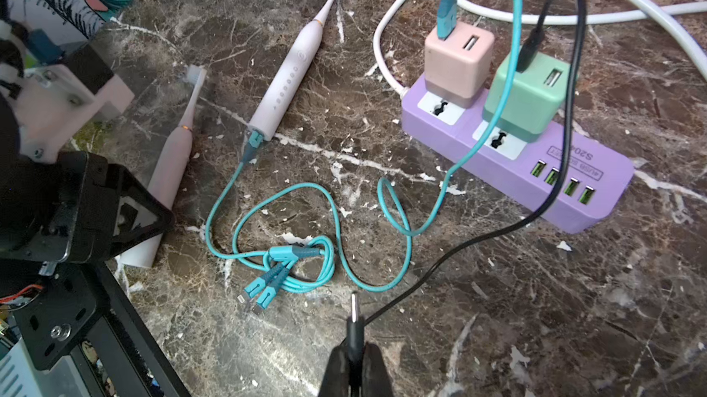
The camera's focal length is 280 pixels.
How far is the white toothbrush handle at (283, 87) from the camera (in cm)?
29.6
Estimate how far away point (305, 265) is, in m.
0.23
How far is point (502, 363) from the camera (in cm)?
18.2
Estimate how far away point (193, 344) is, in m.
0.23
